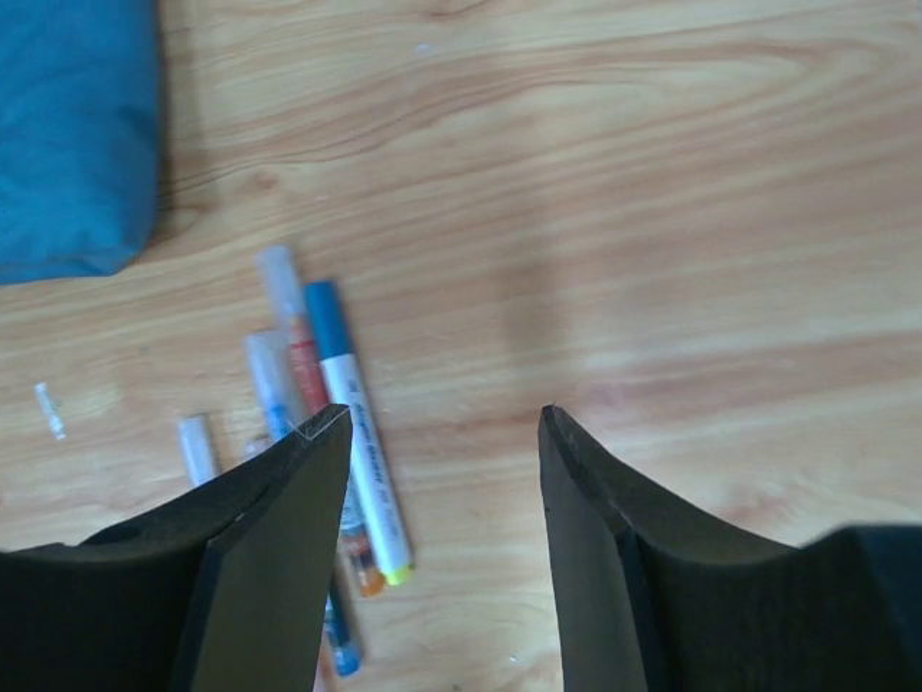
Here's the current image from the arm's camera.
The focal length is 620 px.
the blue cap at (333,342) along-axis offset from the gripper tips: 75 mm
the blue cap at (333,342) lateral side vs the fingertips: Left
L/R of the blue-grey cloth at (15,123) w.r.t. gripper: Left
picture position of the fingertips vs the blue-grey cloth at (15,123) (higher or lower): Lower
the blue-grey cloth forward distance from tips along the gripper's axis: 117 mm
